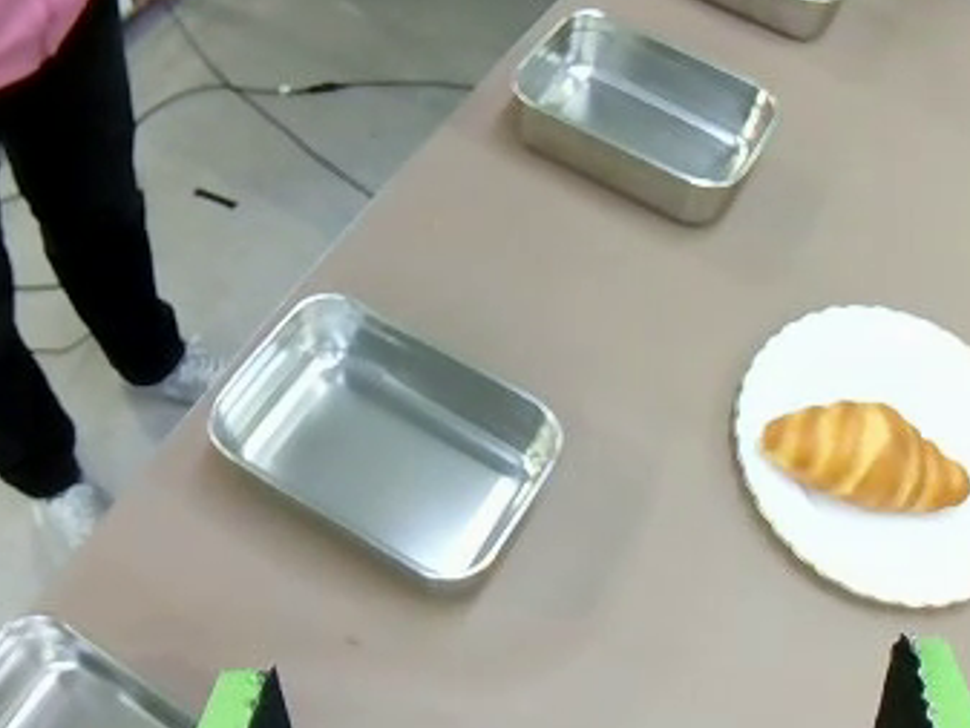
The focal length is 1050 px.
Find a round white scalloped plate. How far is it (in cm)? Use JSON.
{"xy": [899, 361], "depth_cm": 69.9}
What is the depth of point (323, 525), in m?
0.576
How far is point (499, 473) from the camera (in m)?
0.636
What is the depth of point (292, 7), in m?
2.100
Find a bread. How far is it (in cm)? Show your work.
Pixel: (856, 450)
Endpoints: (867, 404), (867, 507)
Size in pixels = 507 − 404 = 103 px
Real size ≈ 6.6 cm
Distance from the camera = focal length × real size / size in pixels = 1050 × 6.6 / 103 = 67.3 cm
